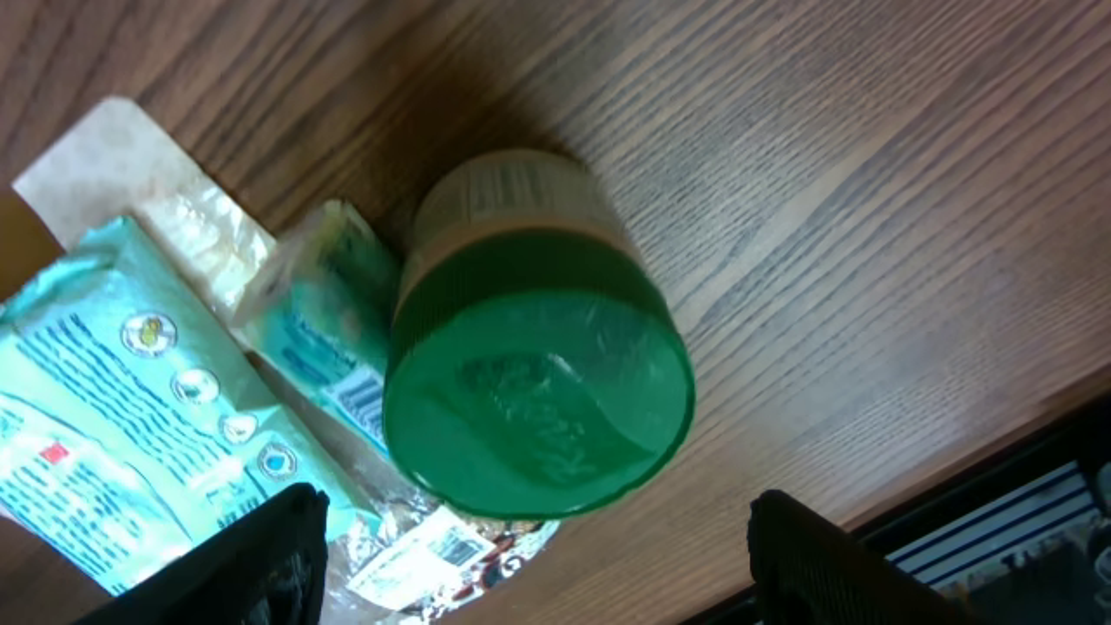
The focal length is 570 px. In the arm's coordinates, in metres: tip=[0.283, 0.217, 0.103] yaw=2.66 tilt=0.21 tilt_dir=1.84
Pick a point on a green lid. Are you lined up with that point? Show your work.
Green lid: pixel (540, 391)
Going straight down, the gripper lands at: (532, 411)
Error right in the image ~ 0.002 m
Error up in the image ~ 0.005 m
Image right, in the arm's axes = (cos(yaw), sin(yaw)) = (cos(2.66), sin(2.66)) = (-0.886, 0.463)
Image up, in the arm's axes = (-sin(yaw), cos(yaw)) = (-0.463, -0.886)
Move = error right * image right + error up * image up = 0.002 * (-0.886, 0.463) + 0.005 * (-0.463, -0.886) = (-0.004, -0.004) m
Goal = tip + move = (0.283, 0.217) + (-0.004, -0.004) = (0.279, 0.213) m
Distance to move = sqrt((-0.004)**2 + (-0.004)**2) = 0.006 m
Lined up (within 0.02 m)? 0.006 < 0.02, so yes
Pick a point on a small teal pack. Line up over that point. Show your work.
Small teal pack: pixel (322, 330)
Going straight down, the gripper lands at: (532, 411)
Error right in the image ~ -0.047 m
Error up in the image ~ 0.002 m
Image right, in the arm's axes = (cos(yaw), sin(yaw)) = (cos(2.66), sin(2.66)) = (-0.886, 0.463)
Image up, in the arm's axes = (-sin(yaw), cos(yaw)) = (-0.463, -0.886)
Move = error right * image right + error up * image up = -0.047 * (-0.886, 0.463) + 0.002 * (-0.463, -0.886) = (0.041, -0.024) m
Goal = tip + move = (0.283, 0.217) + (0.041, -0.024) = (0.324, 0.193) m
Distance to move = sqrt(0.041**2 + (-0.024)**2) = 0.048 m
Lined up before moving (within 0.02 m)? 0.048 >= 0.02, so no
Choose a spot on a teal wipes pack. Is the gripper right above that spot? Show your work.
Teal wipes pack: pixel (105, 382)
Going straight down, the gripper lands at: (532, 411)
Error right in the image ~ -0.114 m
Error up in the image ~ -0.021 m, after correcting for the viewing angle (in raw pixels, the point is above the landing spot)
Image right, in the arm's axes = (cos(yaw), sin(yaw)) = (cos(2.66), sin(2.66)) = (-0.886, 0.463)
Image up, in the arm's axes = (-sin(yaw), cos(yaw)) = (-0.463, -0.886)
Move = error right * image right + error up * image up = -0.114 * (-0.886, 0.463) + (-0.021) * (-0.463, -0.886) = (0.111, -0.034) m
Goal = tip + move = (0.283, 0.217) + (0.111, -0.034) = (0.394, 0.183) m
Distance to move = sqrt(0.111**2 + (-0.034)**2) = 0.116 m
Lined up (within 0.02 m)? 0.116 >= 0.02, so no
